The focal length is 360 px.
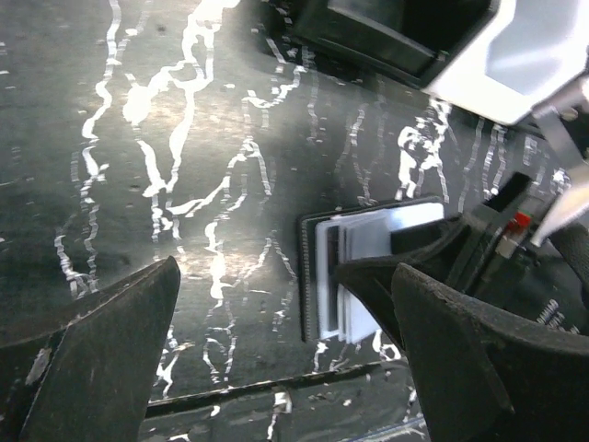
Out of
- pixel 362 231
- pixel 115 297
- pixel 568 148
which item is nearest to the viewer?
pixel 115 297

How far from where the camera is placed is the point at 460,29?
0.789 feet

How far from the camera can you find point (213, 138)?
226 millimetres

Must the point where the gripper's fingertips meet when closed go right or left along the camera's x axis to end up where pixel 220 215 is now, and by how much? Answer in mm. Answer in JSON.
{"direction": "left", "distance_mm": 42}

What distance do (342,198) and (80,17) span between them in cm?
20.0

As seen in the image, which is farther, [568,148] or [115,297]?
[568,148]

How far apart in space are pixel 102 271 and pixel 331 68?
204 mm

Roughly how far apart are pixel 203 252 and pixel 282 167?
8.0 cm

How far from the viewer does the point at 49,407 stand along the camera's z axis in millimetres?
70

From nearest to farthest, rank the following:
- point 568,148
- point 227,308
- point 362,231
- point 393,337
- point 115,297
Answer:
point 115,297 → point 568,148 → point 393,337 → point 227,308 → point 362,231

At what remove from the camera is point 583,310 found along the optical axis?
169 mm

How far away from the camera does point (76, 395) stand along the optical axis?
7.8 cm

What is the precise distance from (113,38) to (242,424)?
10.69 inches

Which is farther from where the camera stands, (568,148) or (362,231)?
(362,231)

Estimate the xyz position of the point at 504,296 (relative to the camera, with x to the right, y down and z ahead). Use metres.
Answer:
(0.108, 0.037, 0.178)

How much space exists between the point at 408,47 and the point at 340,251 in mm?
149

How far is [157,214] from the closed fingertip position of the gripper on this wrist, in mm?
104

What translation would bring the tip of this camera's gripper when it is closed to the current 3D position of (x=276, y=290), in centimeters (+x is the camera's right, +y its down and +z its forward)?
(-0.7, 3.0, 11.7)

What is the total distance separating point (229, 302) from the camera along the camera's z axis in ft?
0.81

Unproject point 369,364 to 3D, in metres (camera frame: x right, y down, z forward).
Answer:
(0.075, 0.129, 0.329)

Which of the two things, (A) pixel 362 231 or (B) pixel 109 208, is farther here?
(A) pixel 362 231

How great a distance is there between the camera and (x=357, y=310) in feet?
0.94

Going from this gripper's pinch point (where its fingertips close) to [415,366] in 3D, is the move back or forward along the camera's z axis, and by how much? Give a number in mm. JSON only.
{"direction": "back", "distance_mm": 30}

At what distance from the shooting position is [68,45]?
0.18 meters

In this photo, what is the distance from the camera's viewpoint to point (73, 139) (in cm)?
18.8

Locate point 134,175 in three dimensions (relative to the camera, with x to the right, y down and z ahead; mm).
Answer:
(-88, -28, 206)

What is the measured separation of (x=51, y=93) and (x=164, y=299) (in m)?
0.13
